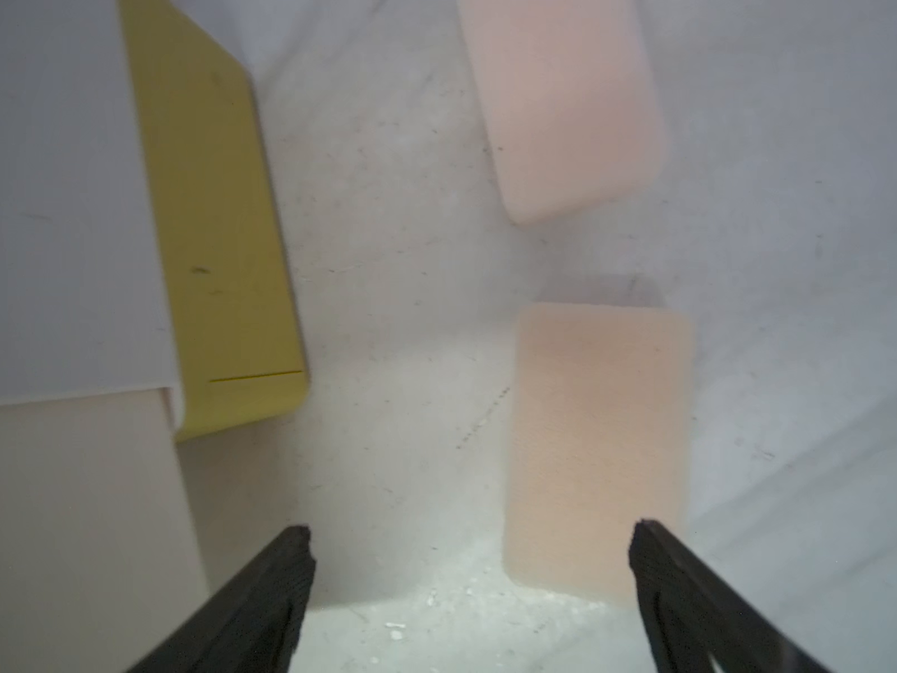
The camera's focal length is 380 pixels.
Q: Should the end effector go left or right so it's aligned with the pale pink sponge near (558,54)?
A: right
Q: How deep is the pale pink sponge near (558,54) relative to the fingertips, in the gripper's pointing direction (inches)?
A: 5.4
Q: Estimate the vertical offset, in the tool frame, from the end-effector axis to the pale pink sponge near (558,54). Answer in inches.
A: 4.5 up
